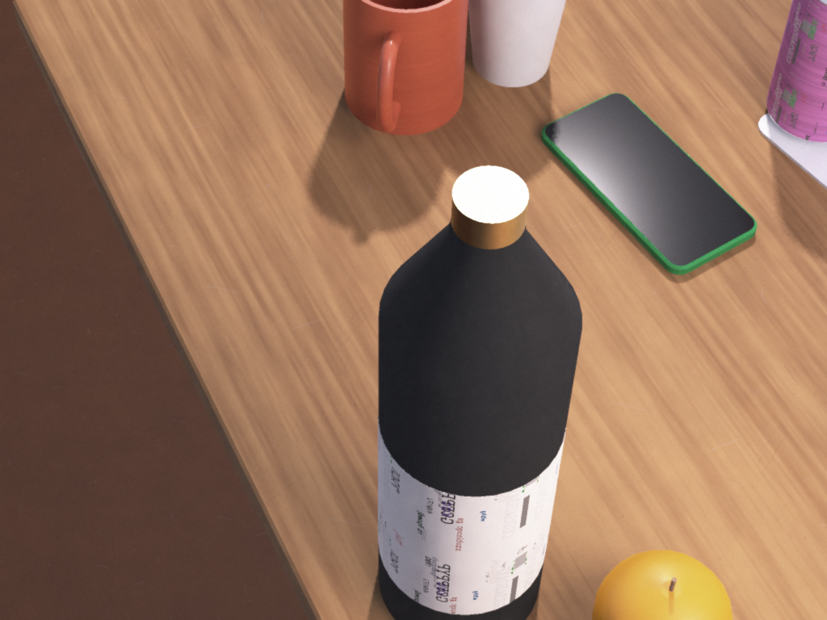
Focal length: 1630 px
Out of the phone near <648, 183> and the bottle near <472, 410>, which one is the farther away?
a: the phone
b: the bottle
a
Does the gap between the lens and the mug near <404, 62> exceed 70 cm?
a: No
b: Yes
b
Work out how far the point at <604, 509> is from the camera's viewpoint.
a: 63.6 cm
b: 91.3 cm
b
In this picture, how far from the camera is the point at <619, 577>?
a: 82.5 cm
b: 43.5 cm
a
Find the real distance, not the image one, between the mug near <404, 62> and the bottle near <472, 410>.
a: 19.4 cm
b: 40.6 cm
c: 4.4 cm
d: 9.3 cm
b
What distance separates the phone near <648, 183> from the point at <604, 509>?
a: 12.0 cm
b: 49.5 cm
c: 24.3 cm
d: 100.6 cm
c
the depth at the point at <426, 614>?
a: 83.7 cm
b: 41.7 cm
a
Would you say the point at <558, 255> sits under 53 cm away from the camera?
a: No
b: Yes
a
